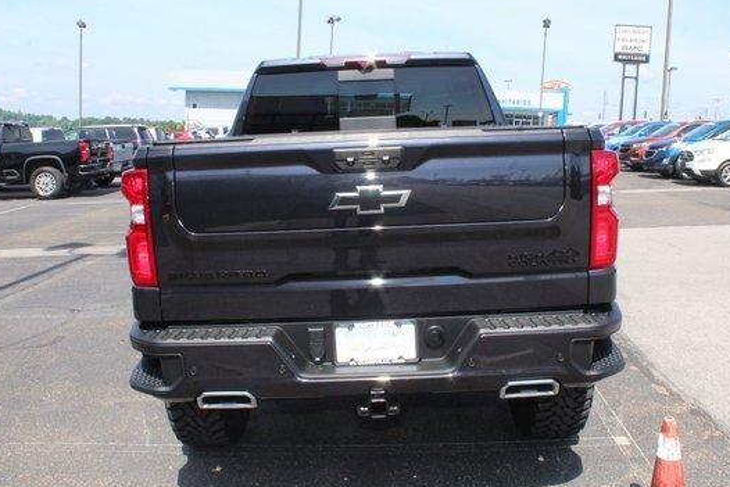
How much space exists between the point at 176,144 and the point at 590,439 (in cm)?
265

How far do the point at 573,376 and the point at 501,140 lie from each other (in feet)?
3.38

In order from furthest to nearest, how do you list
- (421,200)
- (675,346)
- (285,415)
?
1. (675,346)
2. (285,415)
3. (421,200)

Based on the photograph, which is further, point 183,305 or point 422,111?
point 422,111

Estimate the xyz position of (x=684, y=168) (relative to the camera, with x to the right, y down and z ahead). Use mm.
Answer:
(8397, -1969, 19517)

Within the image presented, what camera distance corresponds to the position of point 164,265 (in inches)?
121

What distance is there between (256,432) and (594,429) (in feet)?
6.23

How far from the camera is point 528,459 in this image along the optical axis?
12.4 feet

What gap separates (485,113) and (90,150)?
1694 cm

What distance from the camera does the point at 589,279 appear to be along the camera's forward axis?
3.10m

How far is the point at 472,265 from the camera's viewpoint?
10.1ft

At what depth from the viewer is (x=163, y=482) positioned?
3632 mm

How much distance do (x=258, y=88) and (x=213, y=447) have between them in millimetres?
2156

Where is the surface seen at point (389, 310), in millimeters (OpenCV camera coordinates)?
(100, 275, 3082)

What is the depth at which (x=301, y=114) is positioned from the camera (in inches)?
182

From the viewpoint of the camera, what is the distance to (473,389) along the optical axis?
311cm

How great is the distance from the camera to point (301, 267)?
10.0 feet

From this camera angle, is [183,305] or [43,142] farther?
[43,142]

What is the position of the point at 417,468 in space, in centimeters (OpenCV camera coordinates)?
(26, 112, 373)

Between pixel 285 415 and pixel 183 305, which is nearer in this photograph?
pixel 183 305

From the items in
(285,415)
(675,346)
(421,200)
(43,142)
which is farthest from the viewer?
(43,142)

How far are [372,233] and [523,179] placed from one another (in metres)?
0.66

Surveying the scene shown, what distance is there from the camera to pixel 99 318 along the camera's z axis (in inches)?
264
